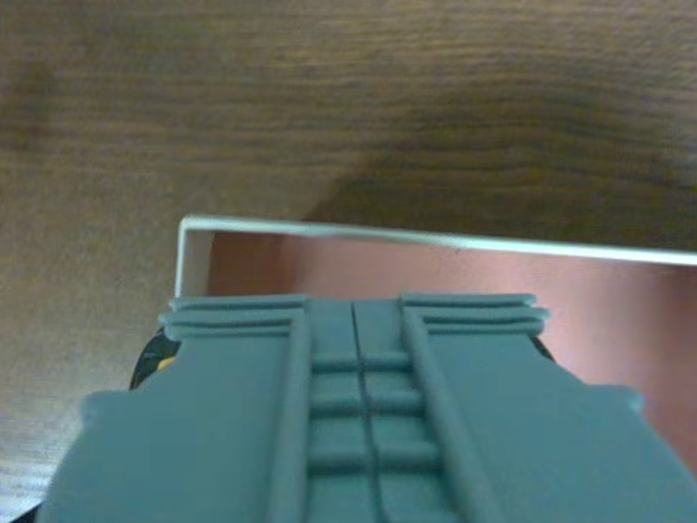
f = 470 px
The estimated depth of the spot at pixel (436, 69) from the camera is 18.7 centimeters.
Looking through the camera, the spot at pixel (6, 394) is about 21.8 centimeters away.
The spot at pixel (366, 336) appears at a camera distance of 7.0 centimeters.
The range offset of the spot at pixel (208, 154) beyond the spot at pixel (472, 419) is 14.6 centimeters.
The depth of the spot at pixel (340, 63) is 19.2 centimeters.
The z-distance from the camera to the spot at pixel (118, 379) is 21.0 centimeters.
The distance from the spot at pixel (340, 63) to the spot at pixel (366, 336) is 15.4 centimeters.
